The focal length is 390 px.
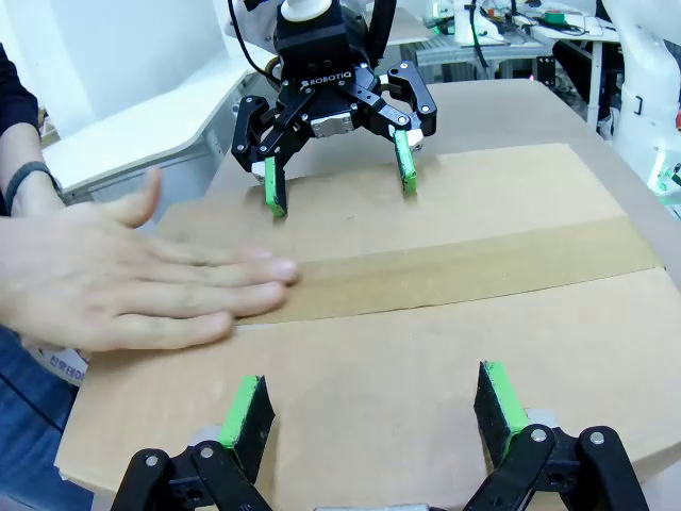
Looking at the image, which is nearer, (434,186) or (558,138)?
(434,186)

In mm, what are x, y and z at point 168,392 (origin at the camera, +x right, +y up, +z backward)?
(-82, -63, -166)

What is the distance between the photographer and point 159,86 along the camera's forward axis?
165.0 cm

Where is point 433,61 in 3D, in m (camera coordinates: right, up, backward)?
(0.377, 0.807, -1.388)

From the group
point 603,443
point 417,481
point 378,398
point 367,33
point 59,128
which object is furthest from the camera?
point 59,128

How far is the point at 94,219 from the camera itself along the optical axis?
7.20 inches

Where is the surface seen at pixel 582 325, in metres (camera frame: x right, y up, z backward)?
(0.107, -0.028, -0.146)

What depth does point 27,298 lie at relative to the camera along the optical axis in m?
0.151

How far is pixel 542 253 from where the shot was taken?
18.7 cm

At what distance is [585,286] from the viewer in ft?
0.526

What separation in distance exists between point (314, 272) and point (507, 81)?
634 millimetres

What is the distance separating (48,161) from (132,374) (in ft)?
4.404

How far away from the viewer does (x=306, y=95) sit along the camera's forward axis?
27.4cm

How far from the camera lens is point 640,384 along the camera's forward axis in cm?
11.8

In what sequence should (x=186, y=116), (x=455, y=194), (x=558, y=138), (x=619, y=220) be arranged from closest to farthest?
(x=619, y=220), (x=455, y=194), (x=558, y=138), (x=186, y=116)

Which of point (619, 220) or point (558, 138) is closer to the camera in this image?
point (619, 220)

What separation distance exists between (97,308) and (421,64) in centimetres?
154.5

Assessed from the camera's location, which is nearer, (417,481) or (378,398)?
(417,481)

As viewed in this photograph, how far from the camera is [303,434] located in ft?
0.462

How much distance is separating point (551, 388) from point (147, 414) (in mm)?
178

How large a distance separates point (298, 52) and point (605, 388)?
28.4cm

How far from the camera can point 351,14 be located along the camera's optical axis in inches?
10.86

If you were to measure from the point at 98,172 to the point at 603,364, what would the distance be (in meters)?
0.988
